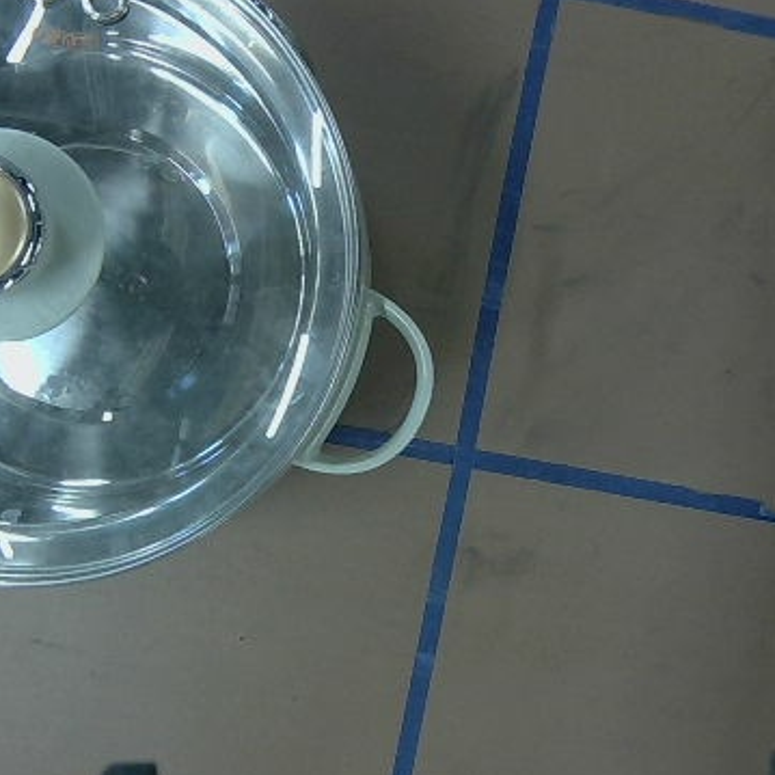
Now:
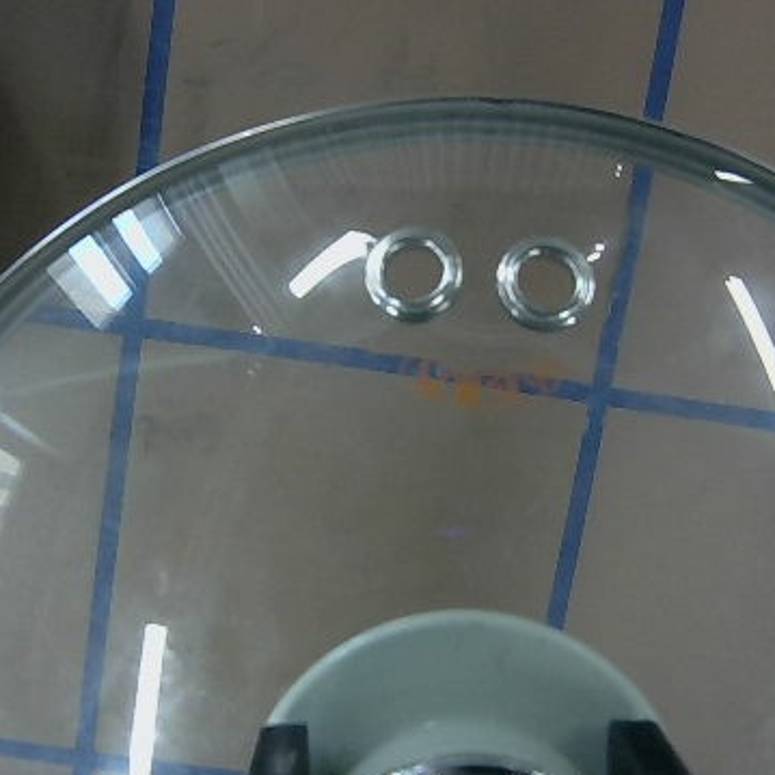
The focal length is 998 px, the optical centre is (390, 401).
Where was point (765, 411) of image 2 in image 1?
out of view
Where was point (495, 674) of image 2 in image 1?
out of view
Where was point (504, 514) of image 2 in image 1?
out of view
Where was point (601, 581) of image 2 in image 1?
out of view
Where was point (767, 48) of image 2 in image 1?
out of view
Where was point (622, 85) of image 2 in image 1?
out of view
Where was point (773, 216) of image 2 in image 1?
out of view
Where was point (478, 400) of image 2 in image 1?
out of view
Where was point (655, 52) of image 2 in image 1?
out of view
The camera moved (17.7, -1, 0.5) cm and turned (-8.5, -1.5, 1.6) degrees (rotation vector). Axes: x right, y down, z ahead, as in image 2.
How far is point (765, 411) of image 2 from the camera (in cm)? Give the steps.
Same point in image 1: out of view, so can't triangulate
Estimated depth ≈ 48.0 cm
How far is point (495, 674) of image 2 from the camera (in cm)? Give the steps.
Same point in image 1: out of view, so can't triangulate
Estimated depth ≈ 14.4 cm
